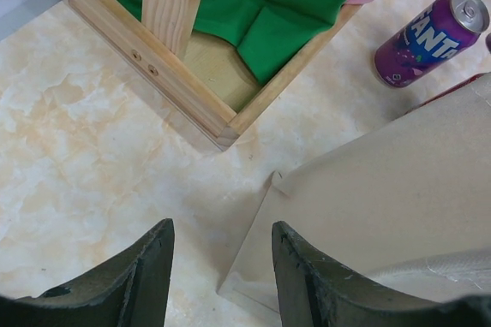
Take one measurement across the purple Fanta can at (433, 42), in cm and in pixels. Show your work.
Actual span ≈ 6.0 cm
Opposite edges: (414, 19), (448, 59)
Apparent span = √((448 - 414)² + (59 - 19)²) = 52 px
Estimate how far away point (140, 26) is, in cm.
31.1
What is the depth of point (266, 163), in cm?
37.7
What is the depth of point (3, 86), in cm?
31.8
